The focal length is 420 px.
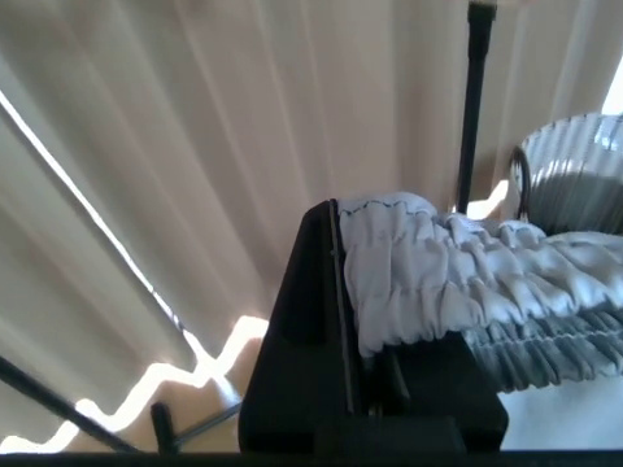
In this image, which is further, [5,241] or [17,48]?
[5,241]

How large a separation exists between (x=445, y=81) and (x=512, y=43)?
0.642 feet

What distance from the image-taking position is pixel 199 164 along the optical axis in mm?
775

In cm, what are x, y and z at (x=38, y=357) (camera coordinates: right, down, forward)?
(-58.5, 26.6, 89.4)

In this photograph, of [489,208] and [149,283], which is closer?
[149,283]

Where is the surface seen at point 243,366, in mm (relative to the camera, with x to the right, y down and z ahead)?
(-177, 345, 1087)

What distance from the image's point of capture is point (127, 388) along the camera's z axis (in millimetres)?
1053

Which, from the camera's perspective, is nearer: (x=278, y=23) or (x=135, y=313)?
(x=278, y=23)

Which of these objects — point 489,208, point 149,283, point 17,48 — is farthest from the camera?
point 489,208

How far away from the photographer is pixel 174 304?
95.4 centimetres

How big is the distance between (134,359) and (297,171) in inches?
24.61

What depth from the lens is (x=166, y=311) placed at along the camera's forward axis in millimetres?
957

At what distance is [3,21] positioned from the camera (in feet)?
1.763

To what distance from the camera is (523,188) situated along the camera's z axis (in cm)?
71.5

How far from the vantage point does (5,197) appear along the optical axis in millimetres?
696

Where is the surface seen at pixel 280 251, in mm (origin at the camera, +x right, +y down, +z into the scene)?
(-75, 43, 1022)

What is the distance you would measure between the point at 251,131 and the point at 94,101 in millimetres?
267

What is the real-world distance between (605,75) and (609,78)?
0.041 metres

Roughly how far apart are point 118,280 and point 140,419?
1.248ft

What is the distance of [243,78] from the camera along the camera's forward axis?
2.388ft

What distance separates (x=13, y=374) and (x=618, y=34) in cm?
149.7

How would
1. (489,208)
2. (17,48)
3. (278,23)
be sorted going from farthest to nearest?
(489,208), (278,23), (17,48)

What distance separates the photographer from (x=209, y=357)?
1080mm
